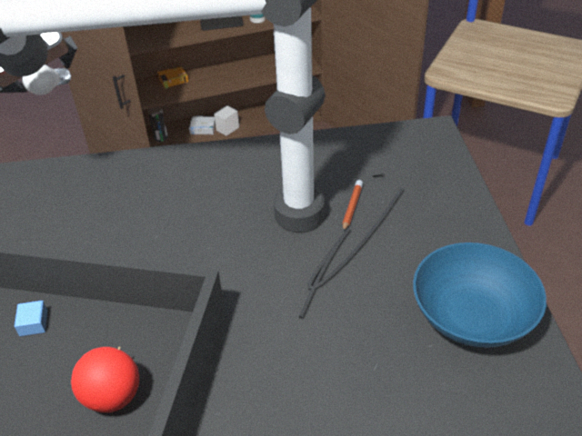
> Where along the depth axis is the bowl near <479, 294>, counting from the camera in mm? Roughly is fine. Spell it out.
eight hundred seventy-two millimetres
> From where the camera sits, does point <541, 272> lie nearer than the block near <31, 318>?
no
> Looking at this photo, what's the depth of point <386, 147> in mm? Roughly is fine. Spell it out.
one thousand one hundred millimetres
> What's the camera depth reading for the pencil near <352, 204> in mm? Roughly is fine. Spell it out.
nine hundred ninety-two millimetres
